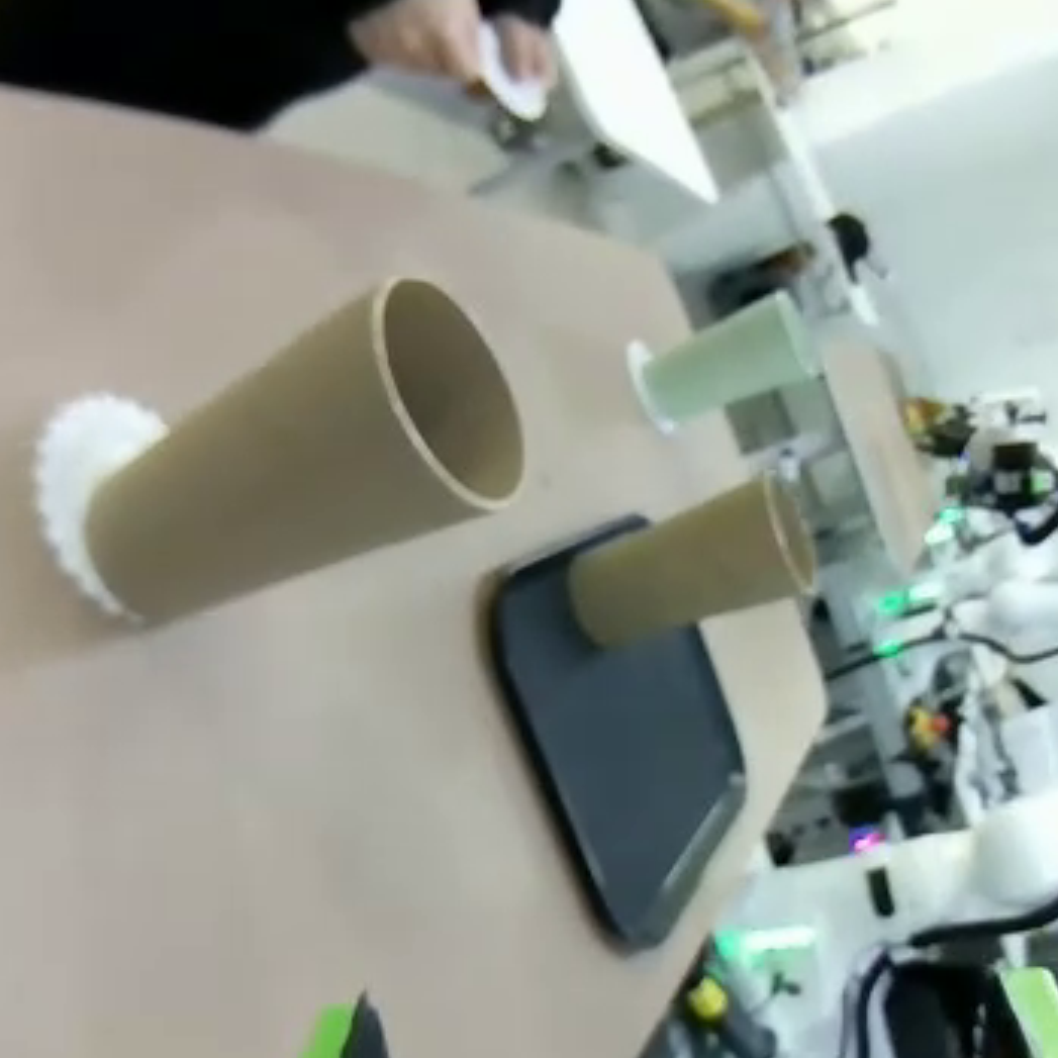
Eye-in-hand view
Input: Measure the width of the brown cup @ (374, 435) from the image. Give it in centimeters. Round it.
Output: I'd put it at 7 cm.
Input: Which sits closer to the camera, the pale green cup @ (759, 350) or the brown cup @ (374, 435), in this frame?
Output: Should be the brown cup.
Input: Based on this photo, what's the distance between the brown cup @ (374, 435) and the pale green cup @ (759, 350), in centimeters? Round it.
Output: Best guess: 73 cm.
